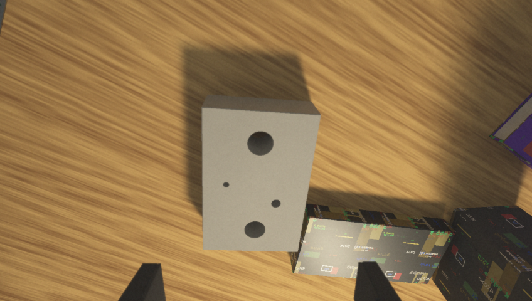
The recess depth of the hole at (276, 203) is 0.9 cm.
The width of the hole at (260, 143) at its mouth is 1.8 cm.
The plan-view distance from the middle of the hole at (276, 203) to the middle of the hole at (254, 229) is 2.8 cm.
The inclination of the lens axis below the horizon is 65°.
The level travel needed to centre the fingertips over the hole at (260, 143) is 2.9 cm.
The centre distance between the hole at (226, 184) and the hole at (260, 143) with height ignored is 3.9 cm.
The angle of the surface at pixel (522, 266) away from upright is 0°.
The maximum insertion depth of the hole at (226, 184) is 0.3 cm.
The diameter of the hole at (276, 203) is 0.7 cm.
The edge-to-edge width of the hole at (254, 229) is 1.6 cm.
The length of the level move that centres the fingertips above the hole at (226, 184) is 2.1 cm.
